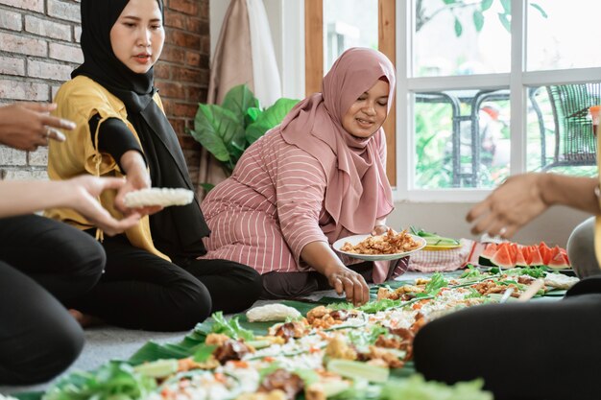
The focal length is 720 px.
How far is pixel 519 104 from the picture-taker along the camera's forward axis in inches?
162

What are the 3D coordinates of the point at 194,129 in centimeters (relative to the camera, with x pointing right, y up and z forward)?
(-63, 42, 425)

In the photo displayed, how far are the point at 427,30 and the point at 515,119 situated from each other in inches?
30.4

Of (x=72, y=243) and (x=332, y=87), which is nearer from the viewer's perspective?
(x=72, y=243)

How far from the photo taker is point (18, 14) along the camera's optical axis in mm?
3035

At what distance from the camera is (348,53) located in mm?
2895

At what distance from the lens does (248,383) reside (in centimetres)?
130

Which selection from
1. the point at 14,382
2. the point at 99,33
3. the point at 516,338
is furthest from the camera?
the point at 99,33

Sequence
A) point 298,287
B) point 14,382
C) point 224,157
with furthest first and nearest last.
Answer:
point 224,157, point 298,287, point 14,382

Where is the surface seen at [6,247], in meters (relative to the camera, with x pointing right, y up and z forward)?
(-0.65, -0.11, 1.60)

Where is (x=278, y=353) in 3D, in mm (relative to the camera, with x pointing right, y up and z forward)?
(-47, -334, 1557)

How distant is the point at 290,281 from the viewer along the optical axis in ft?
8.59

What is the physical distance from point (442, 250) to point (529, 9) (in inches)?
63.0

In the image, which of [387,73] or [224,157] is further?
[224,157]

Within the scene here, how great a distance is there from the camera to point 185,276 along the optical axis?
2.05 m

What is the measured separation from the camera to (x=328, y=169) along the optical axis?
267 centimetres

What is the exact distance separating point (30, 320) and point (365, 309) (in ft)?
3.21

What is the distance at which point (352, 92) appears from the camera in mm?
2758

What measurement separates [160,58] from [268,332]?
102 inches

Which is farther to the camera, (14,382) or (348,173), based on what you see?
(348,173)

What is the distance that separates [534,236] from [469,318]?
114 inches

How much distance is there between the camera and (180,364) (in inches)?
55.9

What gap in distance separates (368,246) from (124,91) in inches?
39.2
